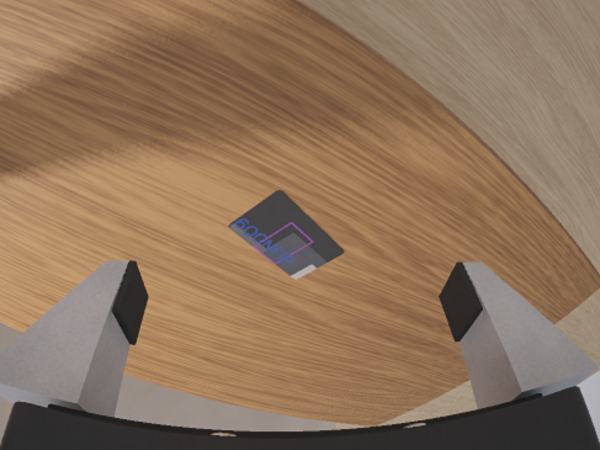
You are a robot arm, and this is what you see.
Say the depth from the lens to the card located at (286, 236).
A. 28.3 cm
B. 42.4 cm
A
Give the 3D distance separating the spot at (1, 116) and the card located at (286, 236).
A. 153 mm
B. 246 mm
B
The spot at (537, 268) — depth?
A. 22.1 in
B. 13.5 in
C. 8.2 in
B
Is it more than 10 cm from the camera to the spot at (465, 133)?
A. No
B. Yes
B
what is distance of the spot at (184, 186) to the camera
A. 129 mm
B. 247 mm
B
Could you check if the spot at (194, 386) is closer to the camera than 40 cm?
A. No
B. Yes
A
